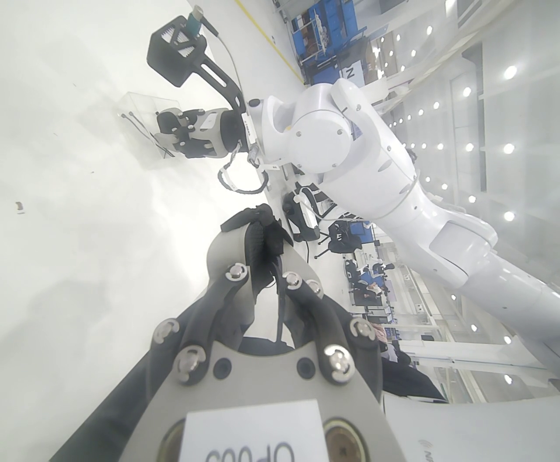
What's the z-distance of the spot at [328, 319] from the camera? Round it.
Approximately 7 centimetres.
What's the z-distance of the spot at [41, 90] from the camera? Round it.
Approximately 22 centimetres.
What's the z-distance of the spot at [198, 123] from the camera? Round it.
Approximately 28 centimetres.
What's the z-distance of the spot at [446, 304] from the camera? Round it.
Approximately 475 centimetres.
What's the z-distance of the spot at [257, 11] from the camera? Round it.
Approximately 294 centimetres.
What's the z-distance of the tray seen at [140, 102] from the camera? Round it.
Approximately 32 centimetres.
